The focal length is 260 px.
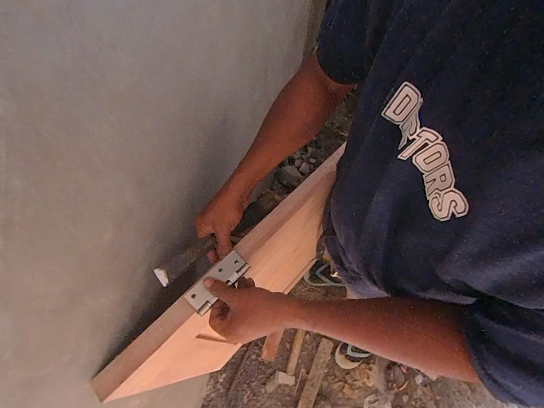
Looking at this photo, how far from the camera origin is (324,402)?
1073mm

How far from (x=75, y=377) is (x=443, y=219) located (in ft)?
1.514

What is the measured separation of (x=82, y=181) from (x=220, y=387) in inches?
45.65

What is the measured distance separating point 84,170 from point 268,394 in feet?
3.971

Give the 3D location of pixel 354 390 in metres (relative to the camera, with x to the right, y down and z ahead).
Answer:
(0.350, 0.793, 1.099)

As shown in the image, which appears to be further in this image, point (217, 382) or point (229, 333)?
point (217, 382)

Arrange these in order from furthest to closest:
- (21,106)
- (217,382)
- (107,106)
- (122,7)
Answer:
(217,382) → (122,7) → (107,106) → (21,106)

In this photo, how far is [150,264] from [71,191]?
195 millimetres

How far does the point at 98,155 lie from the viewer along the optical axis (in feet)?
0.921

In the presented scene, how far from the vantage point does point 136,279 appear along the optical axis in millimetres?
404

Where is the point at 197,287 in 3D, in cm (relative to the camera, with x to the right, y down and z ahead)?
(-11.6, 12.9, 40.1)

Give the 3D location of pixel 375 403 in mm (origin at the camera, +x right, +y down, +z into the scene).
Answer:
(431, 831, 1073)

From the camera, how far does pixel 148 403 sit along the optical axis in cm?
54.6

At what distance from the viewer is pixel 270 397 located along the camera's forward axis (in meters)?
1.105

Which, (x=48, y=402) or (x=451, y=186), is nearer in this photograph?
(x=451, y=186)

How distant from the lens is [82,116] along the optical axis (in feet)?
0.822

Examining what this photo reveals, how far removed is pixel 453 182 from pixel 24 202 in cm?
36.2

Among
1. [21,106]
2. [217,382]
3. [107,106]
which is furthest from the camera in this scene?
[217,382]

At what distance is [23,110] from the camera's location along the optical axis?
201 mm

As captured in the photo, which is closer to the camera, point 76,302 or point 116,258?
point 76,302

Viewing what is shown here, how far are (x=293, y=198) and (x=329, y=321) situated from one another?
9.28 inches

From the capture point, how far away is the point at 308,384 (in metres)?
1.089

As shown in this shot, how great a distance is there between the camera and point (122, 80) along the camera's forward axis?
0.284m
